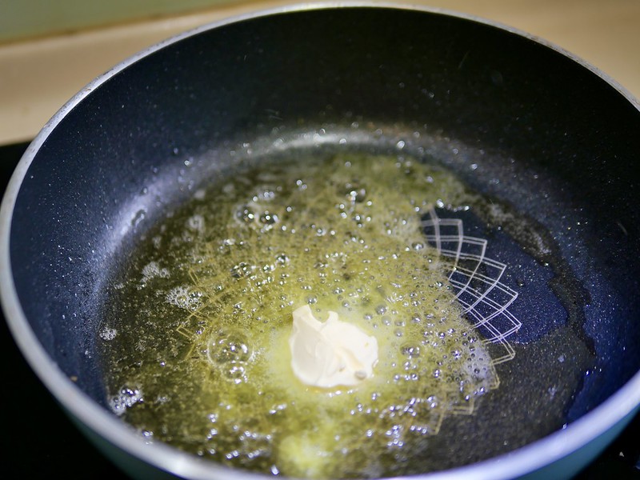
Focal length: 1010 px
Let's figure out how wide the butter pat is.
3.2 centimeters.
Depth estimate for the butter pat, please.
35.9 centimeters.
